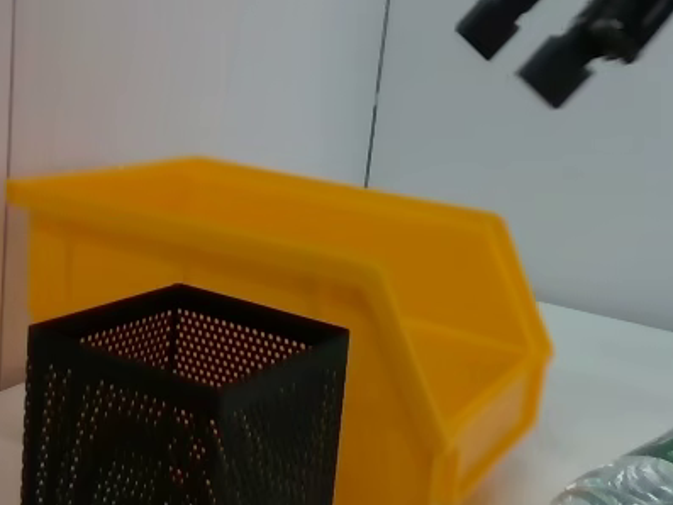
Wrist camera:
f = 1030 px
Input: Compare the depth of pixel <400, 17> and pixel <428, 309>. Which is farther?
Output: pixel <400, 17>
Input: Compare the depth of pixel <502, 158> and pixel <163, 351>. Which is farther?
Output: pixel <502, 158>
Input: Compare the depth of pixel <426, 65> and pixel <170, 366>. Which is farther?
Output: pixel <426, 65>
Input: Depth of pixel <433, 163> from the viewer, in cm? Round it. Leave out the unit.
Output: 84
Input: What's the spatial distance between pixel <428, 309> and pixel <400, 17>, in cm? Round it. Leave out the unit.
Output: 40
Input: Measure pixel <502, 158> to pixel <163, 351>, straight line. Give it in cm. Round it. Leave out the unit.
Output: 51
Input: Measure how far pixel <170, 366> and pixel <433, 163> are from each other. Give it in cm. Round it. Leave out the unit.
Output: 51
